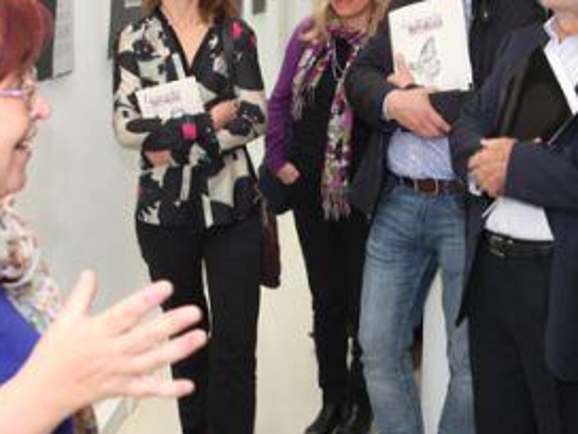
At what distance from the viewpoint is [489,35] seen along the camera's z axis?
3.51 metres

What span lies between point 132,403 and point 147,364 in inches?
149

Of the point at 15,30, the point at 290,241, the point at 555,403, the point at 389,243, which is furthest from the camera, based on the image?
the point at 290,241

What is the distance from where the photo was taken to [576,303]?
2.84m

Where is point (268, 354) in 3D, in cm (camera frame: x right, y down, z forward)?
(-10, 71, 588)

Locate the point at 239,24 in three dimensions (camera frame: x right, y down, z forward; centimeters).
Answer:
(-17, -67, 404)

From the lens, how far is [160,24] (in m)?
3.92

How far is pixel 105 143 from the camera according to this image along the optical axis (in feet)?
17.4

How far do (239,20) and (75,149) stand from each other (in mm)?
1142

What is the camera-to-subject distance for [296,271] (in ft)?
25.3

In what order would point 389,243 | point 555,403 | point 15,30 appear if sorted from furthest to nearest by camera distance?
point 389,243, point 555,403, point 15,30

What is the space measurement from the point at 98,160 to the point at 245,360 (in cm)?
156

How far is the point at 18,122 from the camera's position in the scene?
1589mm

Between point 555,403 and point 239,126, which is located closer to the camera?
point 555,403

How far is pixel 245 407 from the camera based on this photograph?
4086mm

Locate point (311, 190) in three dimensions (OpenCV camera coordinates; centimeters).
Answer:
(9, -11, 454)

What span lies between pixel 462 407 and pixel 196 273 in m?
1.05

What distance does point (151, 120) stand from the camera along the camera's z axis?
3.85 metres

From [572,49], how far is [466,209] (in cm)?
74

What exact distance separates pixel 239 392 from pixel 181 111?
3.34 feet

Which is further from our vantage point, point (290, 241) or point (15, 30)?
point (290, 241)

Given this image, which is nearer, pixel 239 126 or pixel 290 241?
pixel 239 126

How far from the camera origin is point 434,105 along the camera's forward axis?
346cm
